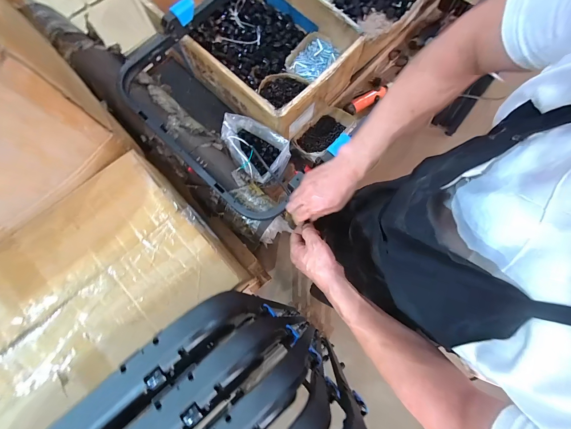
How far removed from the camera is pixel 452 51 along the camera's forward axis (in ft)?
1.176

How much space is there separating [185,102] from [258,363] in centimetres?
82.8

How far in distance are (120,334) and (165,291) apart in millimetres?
98

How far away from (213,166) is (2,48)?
335 millimetres

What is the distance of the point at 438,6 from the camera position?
95.0 cm

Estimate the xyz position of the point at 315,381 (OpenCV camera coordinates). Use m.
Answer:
(0.054, 0.299, 0.476)

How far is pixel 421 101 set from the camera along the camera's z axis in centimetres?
38.8

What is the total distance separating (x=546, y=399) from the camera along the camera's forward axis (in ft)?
0.664

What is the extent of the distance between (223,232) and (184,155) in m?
0.248

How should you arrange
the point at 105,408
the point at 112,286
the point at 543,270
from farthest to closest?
the point at 112,286
the point at 105,408
the point at 543,270

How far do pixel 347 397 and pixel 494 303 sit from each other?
33.6 centimetres

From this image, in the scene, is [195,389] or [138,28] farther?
[138,28]

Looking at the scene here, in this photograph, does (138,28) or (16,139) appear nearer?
(16,139)

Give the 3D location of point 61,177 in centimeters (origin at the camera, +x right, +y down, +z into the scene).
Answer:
(-39.4, -6.6, 47.0)

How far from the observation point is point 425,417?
33.3cm

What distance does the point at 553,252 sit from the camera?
0.698ft

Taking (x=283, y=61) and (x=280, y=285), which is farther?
(x=280, y=285)

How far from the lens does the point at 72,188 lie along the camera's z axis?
495mm

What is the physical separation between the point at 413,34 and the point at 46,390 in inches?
50.93

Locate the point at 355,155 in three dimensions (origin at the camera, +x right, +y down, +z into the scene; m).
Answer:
(0.116, -0.097, 0.440)

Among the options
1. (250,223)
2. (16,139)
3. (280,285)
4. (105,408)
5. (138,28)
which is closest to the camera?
(105,408)

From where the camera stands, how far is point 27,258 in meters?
0.481

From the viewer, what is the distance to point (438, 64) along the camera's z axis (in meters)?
0.366
